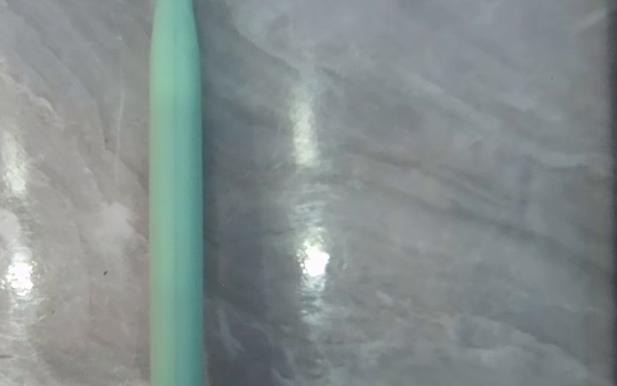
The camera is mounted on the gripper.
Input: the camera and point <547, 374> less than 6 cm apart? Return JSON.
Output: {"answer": false}
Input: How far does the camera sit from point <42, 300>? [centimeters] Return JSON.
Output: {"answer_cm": 10.2}
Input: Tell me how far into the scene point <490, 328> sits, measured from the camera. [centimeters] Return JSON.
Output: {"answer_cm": 11.3}
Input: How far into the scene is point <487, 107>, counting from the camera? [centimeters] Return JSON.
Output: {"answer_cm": 11.7}
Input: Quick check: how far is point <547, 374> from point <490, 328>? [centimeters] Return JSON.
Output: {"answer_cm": 1.5}
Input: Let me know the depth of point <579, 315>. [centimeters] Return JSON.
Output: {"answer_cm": 11.6}
